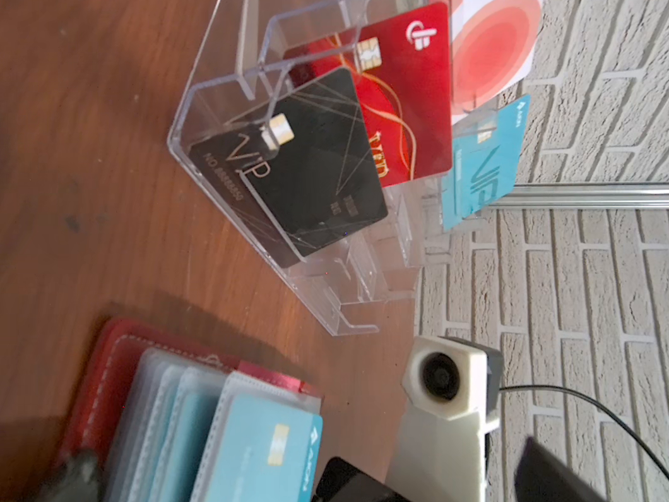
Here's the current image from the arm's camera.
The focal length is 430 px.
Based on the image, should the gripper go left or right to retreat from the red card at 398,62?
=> left
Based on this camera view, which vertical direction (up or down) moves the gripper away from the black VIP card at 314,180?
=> down
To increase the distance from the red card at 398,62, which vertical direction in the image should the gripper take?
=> down
